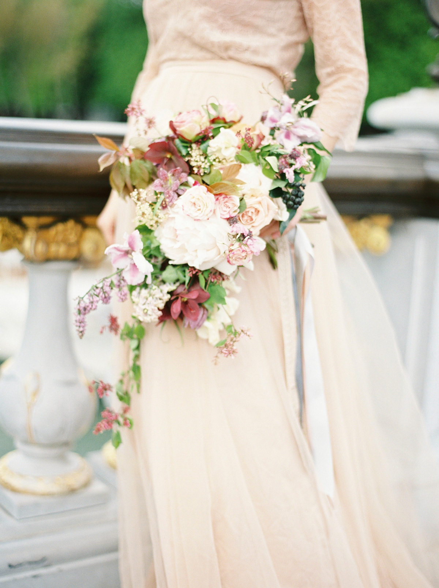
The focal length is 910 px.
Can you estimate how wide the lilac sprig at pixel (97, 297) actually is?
0.1 feet.
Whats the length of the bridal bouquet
2.2 feet.
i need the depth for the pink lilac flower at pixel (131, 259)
5.2 feet.
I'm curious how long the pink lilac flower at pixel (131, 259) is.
0.3 feet.
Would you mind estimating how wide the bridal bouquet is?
1.1 feet.
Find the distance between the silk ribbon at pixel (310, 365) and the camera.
5.7 feet.
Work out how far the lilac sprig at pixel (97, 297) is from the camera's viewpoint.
5.2 feet.
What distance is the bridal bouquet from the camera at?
5.1 feet.
